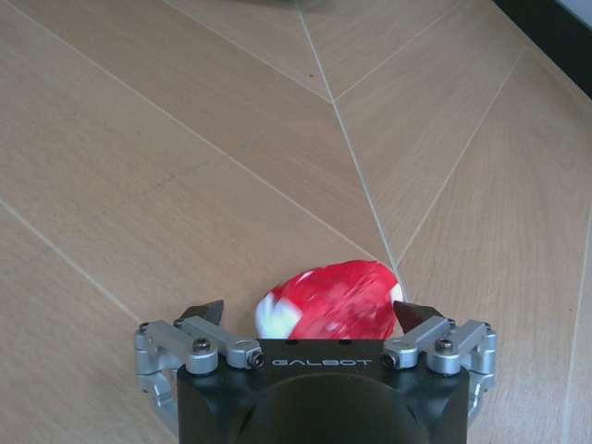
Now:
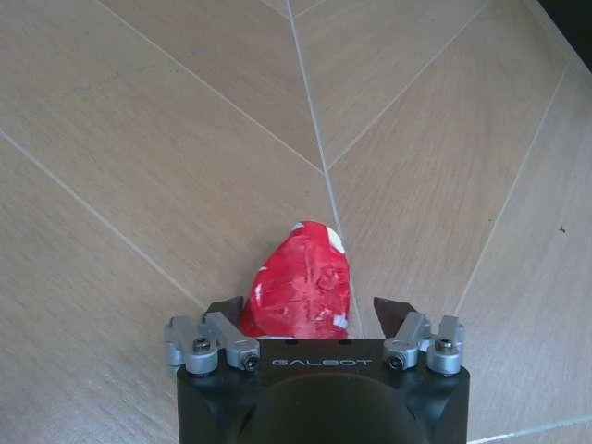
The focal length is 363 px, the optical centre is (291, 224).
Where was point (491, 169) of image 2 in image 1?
[557, 249]
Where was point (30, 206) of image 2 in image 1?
[93, 339]
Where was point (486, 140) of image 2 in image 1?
[544, 216]
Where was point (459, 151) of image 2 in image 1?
[521, 231]
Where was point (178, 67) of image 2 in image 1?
[232, 162]
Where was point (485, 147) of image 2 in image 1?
[545, 225]
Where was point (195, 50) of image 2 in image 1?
[246, 143]
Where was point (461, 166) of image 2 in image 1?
[527, 249]
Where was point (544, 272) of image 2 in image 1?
out of view
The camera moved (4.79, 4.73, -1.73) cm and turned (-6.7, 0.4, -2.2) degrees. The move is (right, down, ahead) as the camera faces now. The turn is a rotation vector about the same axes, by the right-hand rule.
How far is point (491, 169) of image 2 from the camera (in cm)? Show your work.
Same point in image 1: (557, 249)
Lens distortion: small
With the camera's turn undone = (557, 249) rotated by (6.7, -0.4, 2.2) degrees = (552, 217)
Parallax in x = 552 − 491 = 61 px
Pixels from centre = 552 − 291 = 261 px
Depth = (focal length × move right − pixels from centre × move ahead) / parallax = (363 × 4.79 − 261 × (-1.73)) / 61 = (1738.77 − (-451.53)) / 61 = 2190.3 / 61 = 35.9 cm
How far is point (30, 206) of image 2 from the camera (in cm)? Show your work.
Same point in image 1: (93, 339)
Lens distortion: small
With the camera's turn undone = (93, 339) rotated by (6.7, -0.4, 2.2) degrees = (92, 287)
Parallax in y = 287 − 206 = 81 px
Pixels from centre = 287 − 224 = 63 px
Depth = (focal length × move down − pixels from centre × move ahead) / parallax = (363 × 4.73 − 63 × (-1.73)) / 81 = (1716.99 − (-108.99)) / 81 = 1825.98 / 81 = 22.5 cm
